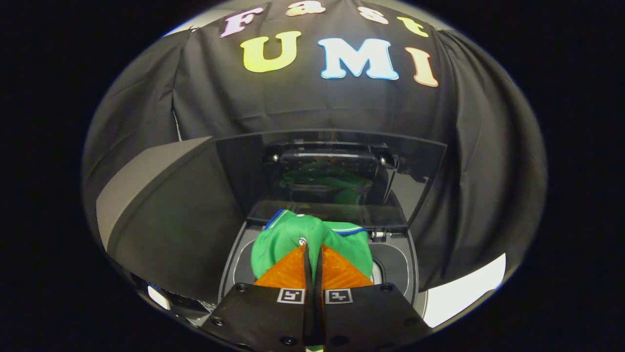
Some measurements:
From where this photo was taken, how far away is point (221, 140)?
Around 8.2 in
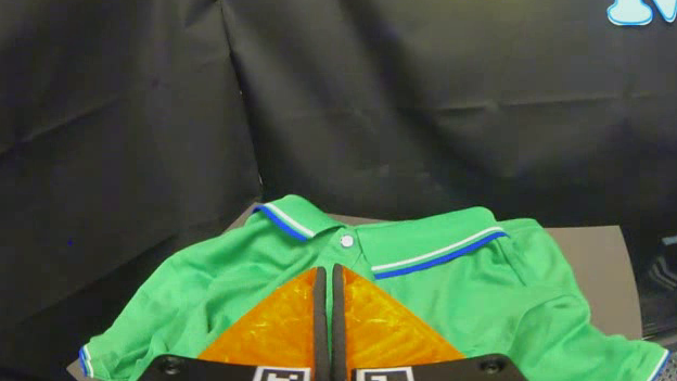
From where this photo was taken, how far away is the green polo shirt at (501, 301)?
Around 8.0 in
